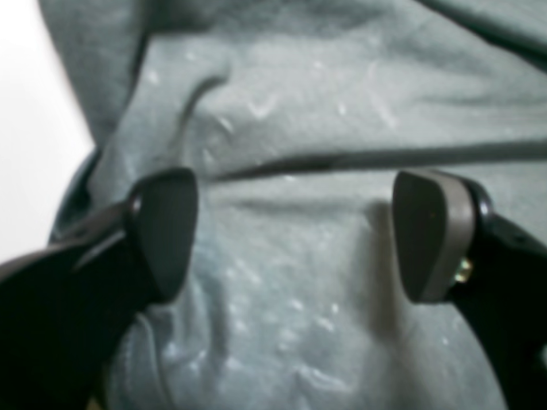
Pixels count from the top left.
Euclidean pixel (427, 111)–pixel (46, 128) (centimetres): 15
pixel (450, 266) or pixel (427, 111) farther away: pixel (427, 111)
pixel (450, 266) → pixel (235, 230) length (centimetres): 7
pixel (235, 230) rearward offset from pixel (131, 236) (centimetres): 4
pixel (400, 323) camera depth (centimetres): 12
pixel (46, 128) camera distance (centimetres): 11
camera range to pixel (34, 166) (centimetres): 11
